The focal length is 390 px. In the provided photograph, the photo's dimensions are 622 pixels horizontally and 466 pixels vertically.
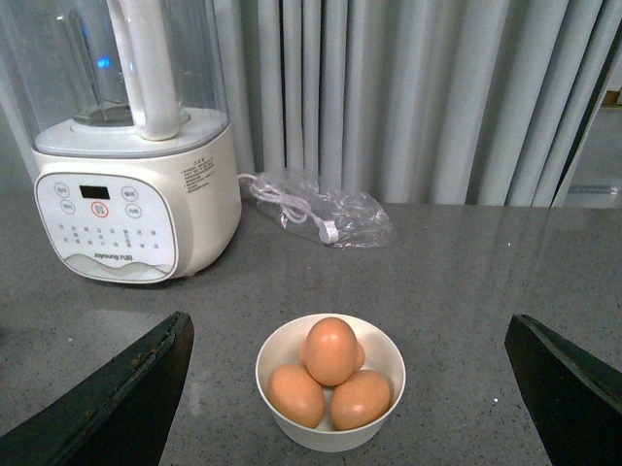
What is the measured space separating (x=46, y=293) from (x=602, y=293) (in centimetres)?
66.8

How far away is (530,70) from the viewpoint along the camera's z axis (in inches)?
21.80

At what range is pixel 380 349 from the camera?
337 millimetres

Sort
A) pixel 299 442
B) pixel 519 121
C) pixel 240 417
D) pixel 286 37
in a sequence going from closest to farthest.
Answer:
pixel 299 442
pixel 240 417
pixel 286 37
pixel 519 121

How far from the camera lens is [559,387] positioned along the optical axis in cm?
8.1

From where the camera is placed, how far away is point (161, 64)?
0.353 metres

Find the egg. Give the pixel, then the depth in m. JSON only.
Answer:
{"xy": [330, 350], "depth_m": 0.292}

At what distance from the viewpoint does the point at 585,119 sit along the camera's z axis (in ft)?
1.959

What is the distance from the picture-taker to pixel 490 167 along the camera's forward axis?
0.656 m

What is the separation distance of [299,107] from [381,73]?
0.135m

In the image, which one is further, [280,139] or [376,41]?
[280,139]

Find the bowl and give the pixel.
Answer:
[330,432]

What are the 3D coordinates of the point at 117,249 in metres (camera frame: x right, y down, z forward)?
(-0.211, 0.012, 0.417)

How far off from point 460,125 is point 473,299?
11.89 inches

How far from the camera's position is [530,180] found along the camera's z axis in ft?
2.136

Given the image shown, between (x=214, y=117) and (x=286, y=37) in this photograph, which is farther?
(x=286, y=37)

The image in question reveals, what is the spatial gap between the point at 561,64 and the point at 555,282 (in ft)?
1.024

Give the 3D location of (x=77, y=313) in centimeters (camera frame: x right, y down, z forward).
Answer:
(-26.1, 8.4, 42.8)

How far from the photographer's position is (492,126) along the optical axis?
2.064ft
